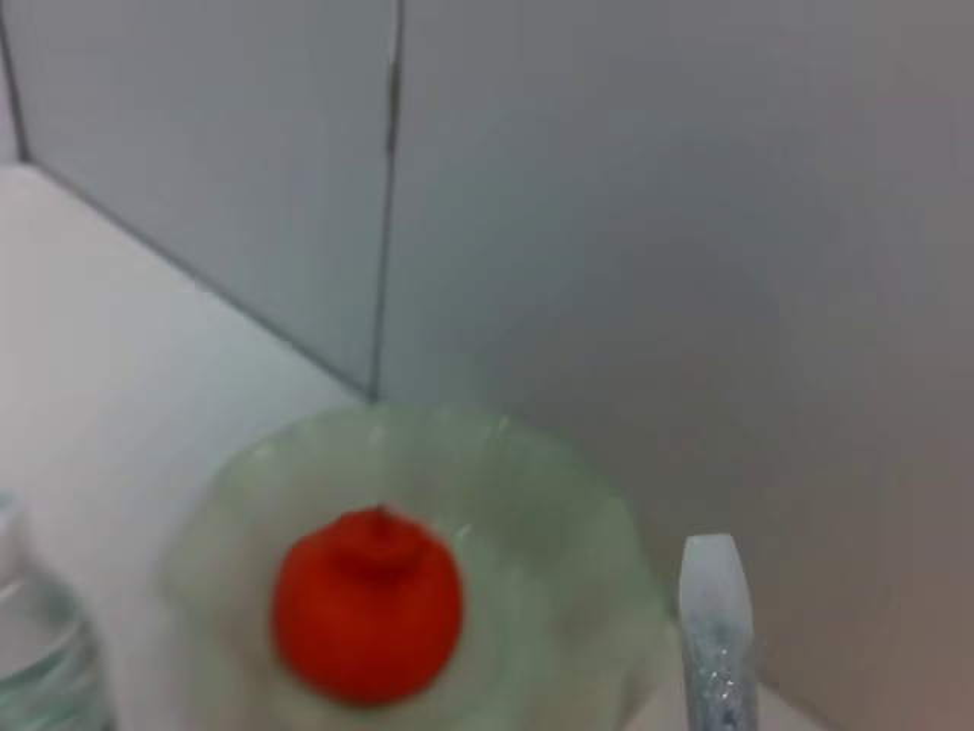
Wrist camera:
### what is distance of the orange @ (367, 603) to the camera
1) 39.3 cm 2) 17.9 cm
1) 39.3 cm

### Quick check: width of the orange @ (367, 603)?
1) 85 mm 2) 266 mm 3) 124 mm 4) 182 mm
1) 85 mm

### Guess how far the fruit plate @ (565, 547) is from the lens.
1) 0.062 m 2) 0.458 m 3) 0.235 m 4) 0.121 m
2) 0.458 m

